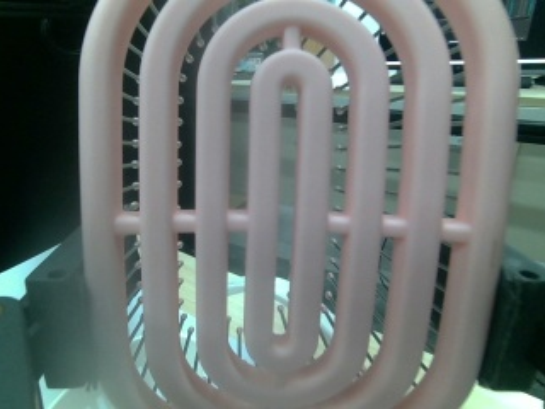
Checking: how far is the spot at pixel (x=7, y=128) from the spot at pixel (x=92, y=316), in centimetres?
~137.2 centimeters.

how far the spot at pixel (x=157, y=370) from the spot at pixel (x=63, y=29)
(Unit: centimetres)
~147.0 centimeters.

Which object, the spot at pixel (x=438, y=220) or the spot at pixel (x=63, y=29), has more distance to the camera?
The spot at pixel (x=63, y=29).

